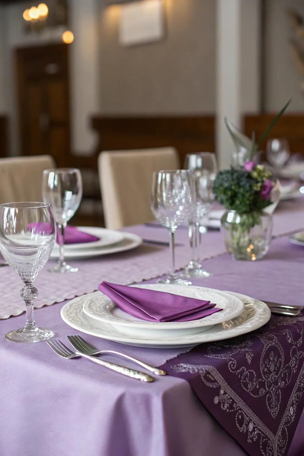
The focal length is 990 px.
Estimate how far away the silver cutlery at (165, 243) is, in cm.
198.8
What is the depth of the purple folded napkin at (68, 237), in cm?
188.6
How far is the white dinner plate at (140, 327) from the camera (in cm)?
133.7
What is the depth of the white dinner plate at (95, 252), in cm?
184.1
